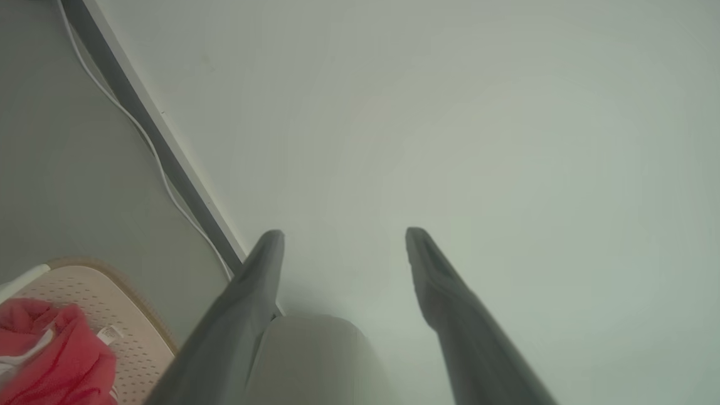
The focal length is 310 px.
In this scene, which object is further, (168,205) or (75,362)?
(168,205)

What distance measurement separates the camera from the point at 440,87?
0.503 metres

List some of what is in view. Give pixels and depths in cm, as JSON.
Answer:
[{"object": "clothing", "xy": [42, 364], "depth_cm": 30.5}]

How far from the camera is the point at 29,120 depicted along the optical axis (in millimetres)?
399

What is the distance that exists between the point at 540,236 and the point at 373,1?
0.552 metres

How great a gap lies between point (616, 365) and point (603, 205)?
0.583m

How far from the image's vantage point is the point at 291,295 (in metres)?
0.850

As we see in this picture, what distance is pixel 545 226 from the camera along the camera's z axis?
63.4cm

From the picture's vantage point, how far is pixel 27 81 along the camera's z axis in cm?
39.9

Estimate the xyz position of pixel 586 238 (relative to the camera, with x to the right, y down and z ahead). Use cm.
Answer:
(46.7, 7.5, 63.9)

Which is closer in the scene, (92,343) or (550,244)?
(92,343)

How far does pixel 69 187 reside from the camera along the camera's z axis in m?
0.442

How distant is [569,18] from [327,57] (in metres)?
0.362

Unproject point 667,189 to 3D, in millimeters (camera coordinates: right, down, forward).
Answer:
(566, -23, 558)

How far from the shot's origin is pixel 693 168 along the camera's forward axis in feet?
1.737

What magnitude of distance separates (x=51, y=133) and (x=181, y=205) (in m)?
0.272

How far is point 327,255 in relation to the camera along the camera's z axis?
0.747 meters

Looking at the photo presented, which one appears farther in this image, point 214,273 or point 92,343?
point 214,273
